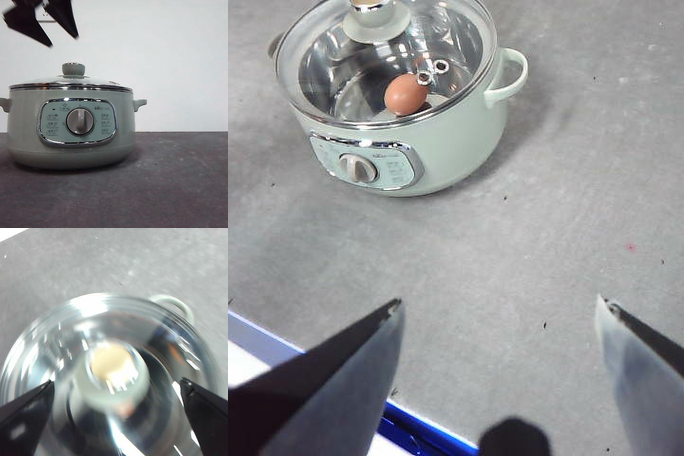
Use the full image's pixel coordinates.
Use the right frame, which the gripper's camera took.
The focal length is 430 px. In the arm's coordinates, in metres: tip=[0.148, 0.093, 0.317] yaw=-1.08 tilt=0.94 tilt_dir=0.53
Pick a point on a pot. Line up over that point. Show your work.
Pot: at (449, 147)
Where the gripper would land: (517, 433)
Gap right in the image ≈ -0.071 m
Gap up in the image ≈ 0.261 m
Image right, in the arm's axes = (cos(yaw), sin(yaw)) = (cos(-1.08), sin(-1.08)) = (0.471, -0.882)
Image up, in the arm's axes = (-sin(yaw), cos(yaw)) = (0.882, 0.471)
Move = gap right · image right + gap up · image up = -0.071 · (0.471, -0.882) + 0.261 · (0.882, 0.471) = (0.197, 0.186) m
Goal = tip + move = (0.148, 0.093) + (0.197, 0.186) = (0.345, 0.279) m
Length of the move = √(0.197² + 0.186²) = 0.271 m
Lined up to begin with (within 0.02 m)? 0.271 ≥ 0.02, so no
